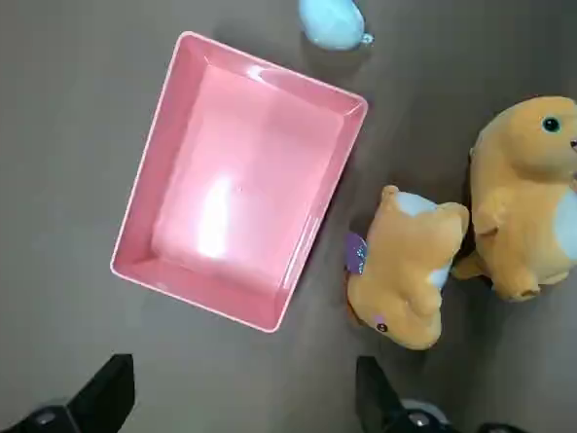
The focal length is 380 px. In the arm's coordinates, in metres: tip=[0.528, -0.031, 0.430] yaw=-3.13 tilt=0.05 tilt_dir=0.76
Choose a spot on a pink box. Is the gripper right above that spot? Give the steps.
Pink box: at (251, 138)
Where the gripper would land: (276, 227)
Error right in the picture ≈ -0.036 m
Error up in the picture ≈ 0.132 m
Picture right, in the arm's axes = (cos(yaw), sin(yaw)) = (cos(-3.13), sin(-3.13)) = (-1.000, -0.012)
Picture up, in the arm's axes = (-sin(yaw), cos(yaw)) = (0.012, -1.000)
Move = error right * picture right + error up * picture up = -0.036 * (-1.000, -0.012) + 0.132 * (0.012, -1.000) = (0.038, -0.132) m
New position = tip + move = (0.528, -0.031) + (0.038, -0.132) = (0.566, -0.163) m
Distance to move = sqrt(0.038^2 + (-0.132)^2) = 0.137 m
Lined up (within 0.02 m)? 0.137 >= 0.02, so no
